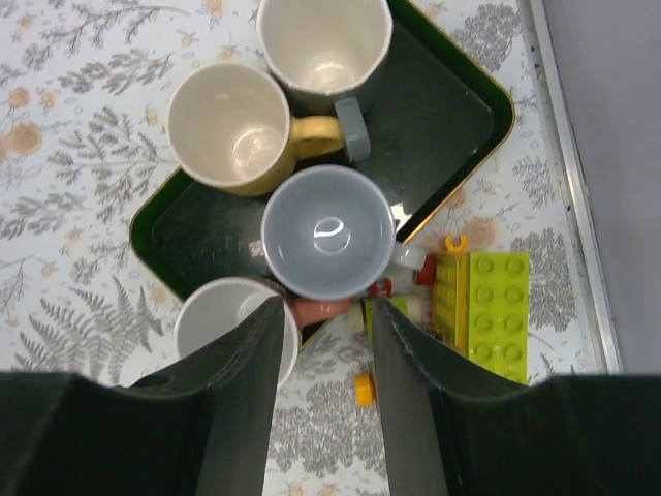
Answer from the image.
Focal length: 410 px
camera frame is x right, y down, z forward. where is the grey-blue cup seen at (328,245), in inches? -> [-0.1, -0.2, 13.2]
